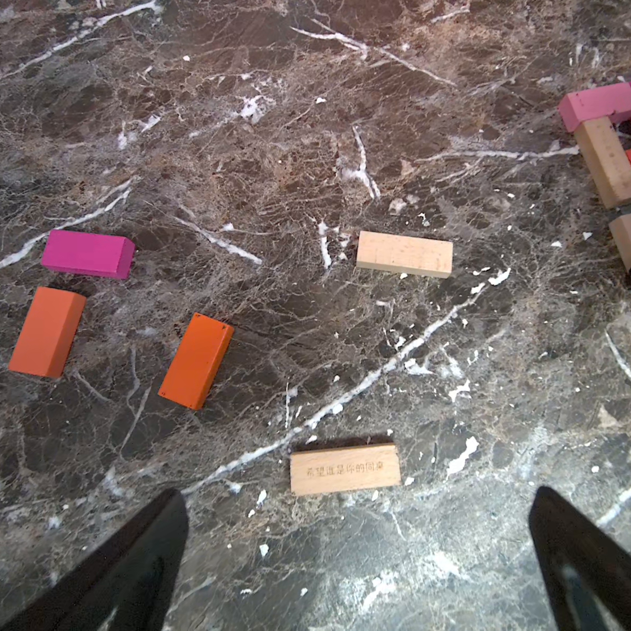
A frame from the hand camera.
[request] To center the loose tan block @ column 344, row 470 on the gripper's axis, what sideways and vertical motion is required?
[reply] left 0.007 meters and down 0.115 meters
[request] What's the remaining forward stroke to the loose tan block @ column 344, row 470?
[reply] 0.106 meters
